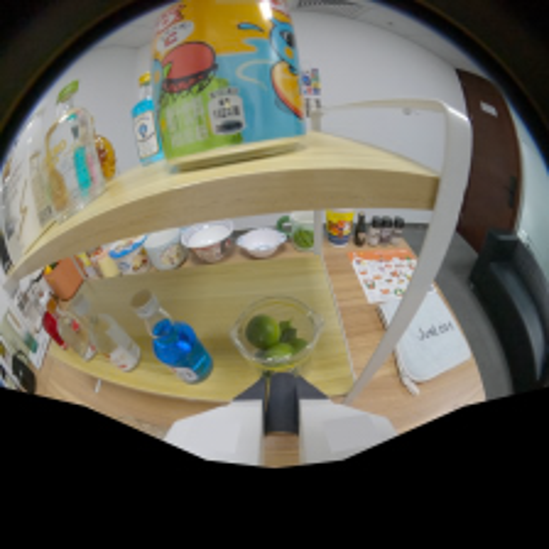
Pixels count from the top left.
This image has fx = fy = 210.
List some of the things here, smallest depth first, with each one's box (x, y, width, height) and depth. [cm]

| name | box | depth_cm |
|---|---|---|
| clear glass bottle | [132, 74, 32, 93] | 12.4 |
| clear glass bottle | [132, 289, 81, 96] | 14.0 |
| clear glass bottle | [71, 294, 69, 79] | 14.9 |
| white bowl | [181, 221, 52, 41] | 53.8 |
| small spice jar | [392, 216, 12, 29] | 53.9 |
| small spice jar | [368, 216, 14, 32] | 54.5 |
| small spice jar | [380, 216, 12, 29] | 55.4 |
| white bowl | [238, 228, 49, 29] | 57.6 |

